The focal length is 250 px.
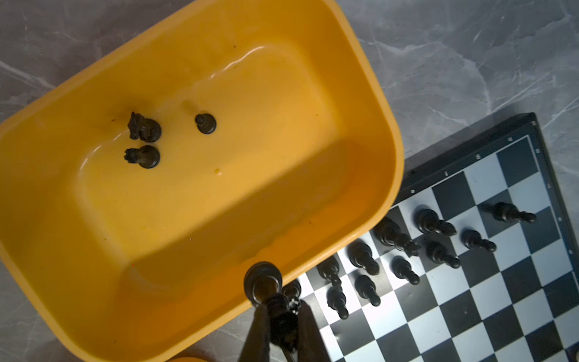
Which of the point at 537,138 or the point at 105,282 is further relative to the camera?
the point at 537,138

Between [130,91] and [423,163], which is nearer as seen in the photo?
[130,91]

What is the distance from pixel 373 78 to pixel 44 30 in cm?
25.8

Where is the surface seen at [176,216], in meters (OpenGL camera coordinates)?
(-0.098, -0.028, -0.210)

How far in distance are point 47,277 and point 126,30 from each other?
0.180 m

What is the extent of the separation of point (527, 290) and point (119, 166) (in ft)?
1.234

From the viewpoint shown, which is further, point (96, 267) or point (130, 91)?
point (96, 267)

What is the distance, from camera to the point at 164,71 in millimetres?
172

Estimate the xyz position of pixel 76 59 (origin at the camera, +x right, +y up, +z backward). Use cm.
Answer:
(-17.4, 9.3, -19.7)

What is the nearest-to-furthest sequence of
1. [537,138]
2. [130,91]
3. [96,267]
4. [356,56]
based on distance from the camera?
[356,56]
[130,91]
[96,267]
[537,138]

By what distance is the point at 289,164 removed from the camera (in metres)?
0.214

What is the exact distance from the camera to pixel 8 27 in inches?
7.50

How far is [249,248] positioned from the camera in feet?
0.702

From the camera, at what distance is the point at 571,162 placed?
0.241m

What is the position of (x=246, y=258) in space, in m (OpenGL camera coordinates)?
(-0.037, -0.062, -0.211)

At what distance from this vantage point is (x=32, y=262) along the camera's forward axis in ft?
0.497

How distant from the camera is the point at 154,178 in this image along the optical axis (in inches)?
8.11

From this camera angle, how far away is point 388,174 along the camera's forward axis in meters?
0.163

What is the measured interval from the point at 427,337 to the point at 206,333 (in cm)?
19.5

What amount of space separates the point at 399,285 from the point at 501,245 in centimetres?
9.8

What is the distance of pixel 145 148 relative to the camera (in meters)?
0.198

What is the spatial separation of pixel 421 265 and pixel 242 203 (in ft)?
0.543

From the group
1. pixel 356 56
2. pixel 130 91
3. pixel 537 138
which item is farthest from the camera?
pixel 537 138
